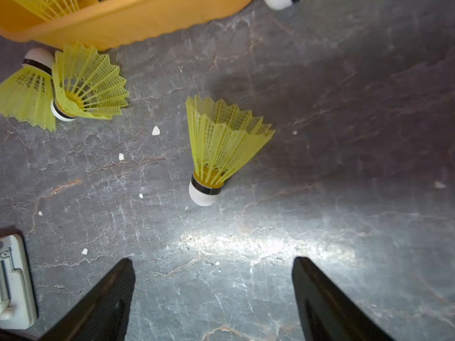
In the camera's view, which way, right or left, should the corner shuttlecock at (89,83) be pushed to move it away from the gripper? left
If an object sitting exactly at the photo's centre swapped places with the corner shuttlecock, which way would that object move, left or right? left
